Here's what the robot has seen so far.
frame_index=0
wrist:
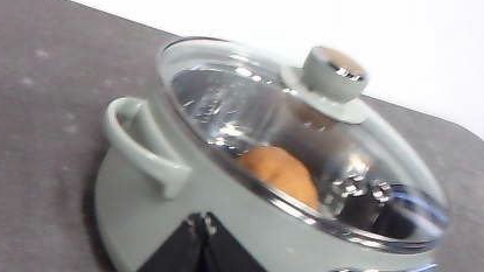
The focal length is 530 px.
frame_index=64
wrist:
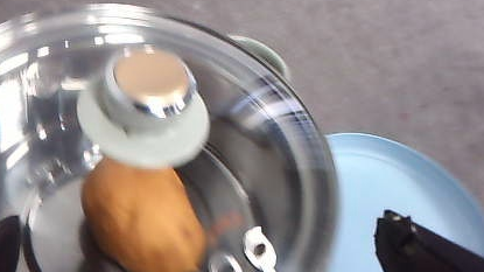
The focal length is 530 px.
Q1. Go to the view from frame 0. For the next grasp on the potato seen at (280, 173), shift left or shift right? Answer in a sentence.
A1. To line up with the potato seen at (280, 173), the gripper must shift right.

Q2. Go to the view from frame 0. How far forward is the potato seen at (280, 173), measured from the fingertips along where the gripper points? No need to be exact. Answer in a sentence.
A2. Along the tool axis, the potato seen at (280, 173) sits beyond the tool tip by 235 mm.

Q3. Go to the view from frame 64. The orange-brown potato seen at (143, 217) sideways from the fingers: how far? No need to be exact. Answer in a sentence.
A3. Centering the tool tip on the orange-brown potato seen at (143, 217) calls for a sideways translation of 34 mm left.

